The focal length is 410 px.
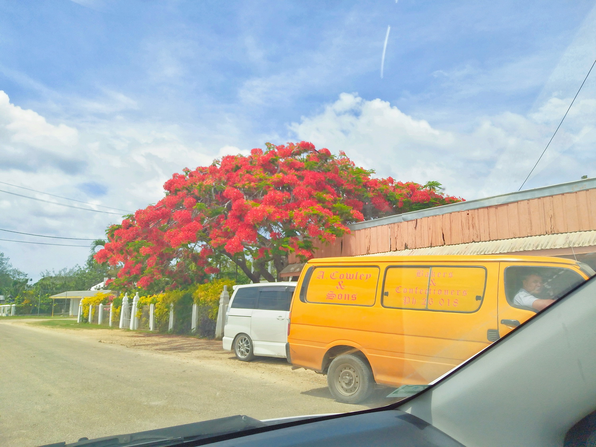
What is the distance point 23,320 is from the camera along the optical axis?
16.2 ft

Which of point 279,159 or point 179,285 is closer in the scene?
point 279,159

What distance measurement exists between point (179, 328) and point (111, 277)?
10.3 meters

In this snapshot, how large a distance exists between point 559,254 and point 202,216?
33.7 feet

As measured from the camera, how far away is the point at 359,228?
1134 cm

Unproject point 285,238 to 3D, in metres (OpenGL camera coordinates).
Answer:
(-0.34, -0.43, -11.49)

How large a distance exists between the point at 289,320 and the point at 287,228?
643 centimetres

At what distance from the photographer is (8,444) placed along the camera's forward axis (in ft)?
3.90

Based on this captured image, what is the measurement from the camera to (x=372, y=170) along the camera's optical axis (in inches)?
113

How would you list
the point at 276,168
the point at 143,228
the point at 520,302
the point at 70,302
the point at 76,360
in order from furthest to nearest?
1. the point at 70,302
2. the point at 276,168
3. the point at 143,228
4. the point at 76,360
5. the point at 520,302

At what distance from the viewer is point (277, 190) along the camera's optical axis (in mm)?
10977

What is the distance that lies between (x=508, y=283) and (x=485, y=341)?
266 mm

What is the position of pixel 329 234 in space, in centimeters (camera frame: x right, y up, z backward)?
(86, -29, -1105)

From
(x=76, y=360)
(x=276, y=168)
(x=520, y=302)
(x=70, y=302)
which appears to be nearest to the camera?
(x=520, y=302)

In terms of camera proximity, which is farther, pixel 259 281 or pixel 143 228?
pixel 259 281

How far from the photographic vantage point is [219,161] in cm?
332

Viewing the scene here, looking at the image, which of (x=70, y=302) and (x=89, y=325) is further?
(x=70, y=302)

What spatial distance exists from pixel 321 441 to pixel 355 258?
2518mm

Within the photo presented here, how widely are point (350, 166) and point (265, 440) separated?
4.71 m

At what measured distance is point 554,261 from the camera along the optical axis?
1524 millimetres

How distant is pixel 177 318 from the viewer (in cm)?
909

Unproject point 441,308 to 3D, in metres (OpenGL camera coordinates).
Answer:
(0.70, -0.41, -1.99)

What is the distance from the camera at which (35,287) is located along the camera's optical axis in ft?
7.63
